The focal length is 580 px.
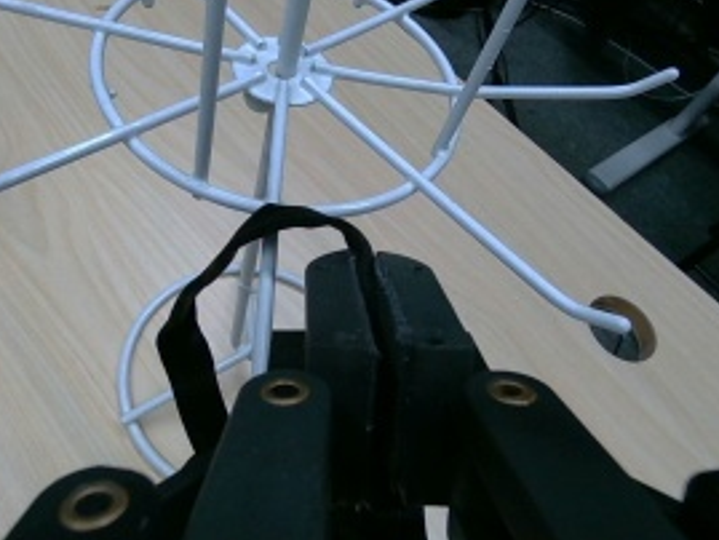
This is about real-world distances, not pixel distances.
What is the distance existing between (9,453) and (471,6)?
156.0 centimetres

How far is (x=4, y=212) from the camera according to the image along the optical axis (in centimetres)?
33.4

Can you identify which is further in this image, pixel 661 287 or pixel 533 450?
pixel 661 287

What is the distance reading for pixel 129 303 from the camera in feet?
1.062

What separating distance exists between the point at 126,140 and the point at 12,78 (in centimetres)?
34.1

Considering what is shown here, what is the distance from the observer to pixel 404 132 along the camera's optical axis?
1.474 feet

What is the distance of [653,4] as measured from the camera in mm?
1715

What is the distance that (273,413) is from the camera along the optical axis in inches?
2.63

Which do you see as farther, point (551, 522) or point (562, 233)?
point (562, 233)

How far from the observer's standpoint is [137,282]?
0.332m

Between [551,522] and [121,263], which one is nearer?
[551,522]

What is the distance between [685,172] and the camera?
1.473m

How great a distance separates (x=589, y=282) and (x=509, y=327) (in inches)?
3.10

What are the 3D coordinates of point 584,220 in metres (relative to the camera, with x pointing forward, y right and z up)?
(0.446, 0.166, 0.037)

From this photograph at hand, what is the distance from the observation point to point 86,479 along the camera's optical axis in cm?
5.8

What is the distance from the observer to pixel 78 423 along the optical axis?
28.4 centimetres

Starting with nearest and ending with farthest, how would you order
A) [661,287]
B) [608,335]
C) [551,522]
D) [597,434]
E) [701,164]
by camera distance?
[551,522], [597,434], [608,335], [661,287], [701,164]

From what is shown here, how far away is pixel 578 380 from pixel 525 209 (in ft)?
0.432

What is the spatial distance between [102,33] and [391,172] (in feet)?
0.961

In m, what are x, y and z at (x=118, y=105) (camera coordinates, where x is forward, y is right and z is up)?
(0.397, -0.170, 0.117)

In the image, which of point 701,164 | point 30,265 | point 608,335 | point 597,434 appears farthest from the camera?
point 701,164

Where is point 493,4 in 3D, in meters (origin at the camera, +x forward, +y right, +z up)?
(1.523, 0.343, 0.689)

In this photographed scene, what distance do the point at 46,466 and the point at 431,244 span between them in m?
0.263
